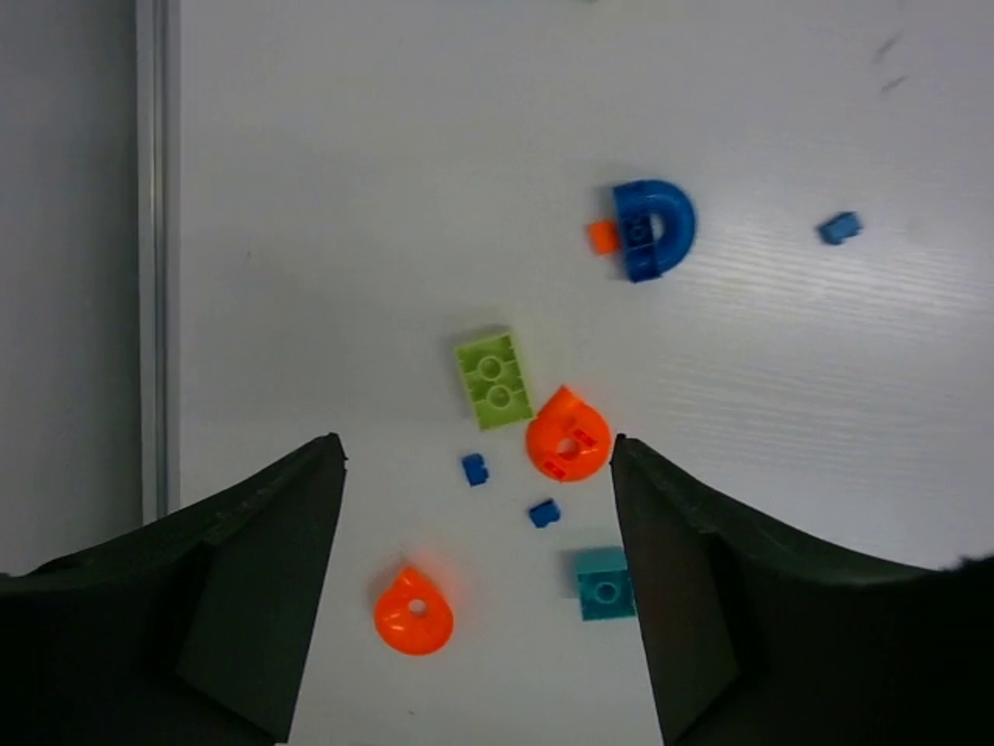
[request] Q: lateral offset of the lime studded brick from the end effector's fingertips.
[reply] 0.2cm to the right
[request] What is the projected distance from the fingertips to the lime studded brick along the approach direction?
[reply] 12.3cm
